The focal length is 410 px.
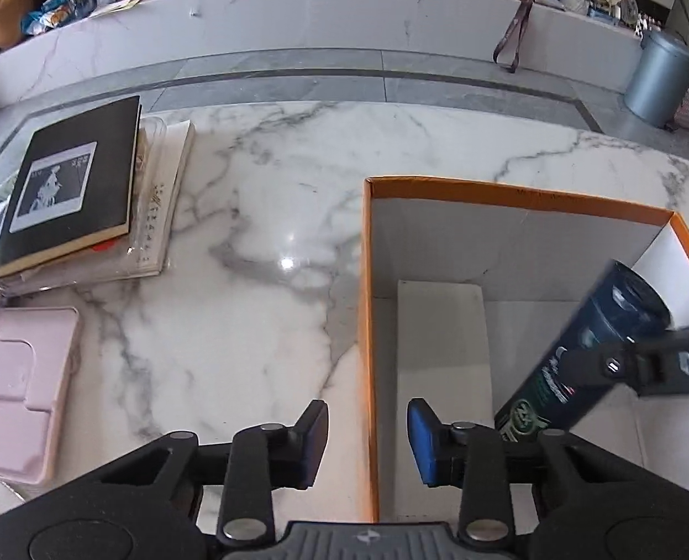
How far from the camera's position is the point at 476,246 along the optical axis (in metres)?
0.241

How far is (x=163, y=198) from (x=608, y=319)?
1.147ft

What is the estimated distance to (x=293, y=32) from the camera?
1367 millimetres

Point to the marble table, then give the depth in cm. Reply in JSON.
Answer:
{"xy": [267, 230], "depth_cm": 33.5}

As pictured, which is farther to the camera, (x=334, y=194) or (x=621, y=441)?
(x=334, y=194)

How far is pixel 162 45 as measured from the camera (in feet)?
4.482

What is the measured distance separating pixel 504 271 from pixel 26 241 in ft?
1.216

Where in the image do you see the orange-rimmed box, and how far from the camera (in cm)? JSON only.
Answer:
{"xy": [521, 197], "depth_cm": 20.9}

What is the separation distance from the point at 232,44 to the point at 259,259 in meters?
1.469

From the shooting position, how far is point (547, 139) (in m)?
0.431

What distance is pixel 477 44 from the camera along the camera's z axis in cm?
136.6

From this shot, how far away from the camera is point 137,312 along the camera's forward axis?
0.946 ft

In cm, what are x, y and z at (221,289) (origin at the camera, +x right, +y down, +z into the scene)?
(-9.2, 0.6, 30.0)

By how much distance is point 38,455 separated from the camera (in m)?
0.200

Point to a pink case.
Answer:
(15, 390)

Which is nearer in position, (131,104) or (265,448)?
(265,448)

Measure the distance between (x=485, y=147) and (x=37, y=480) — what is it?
0.498 meters

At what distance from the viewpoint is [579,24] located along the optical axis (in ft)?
3.947

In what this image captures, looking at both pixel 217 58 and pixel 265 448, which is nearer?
pixel 265 448

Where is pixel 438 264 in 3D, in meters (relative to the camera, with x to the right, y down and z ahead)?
(0.059, -0.010, 0.255)
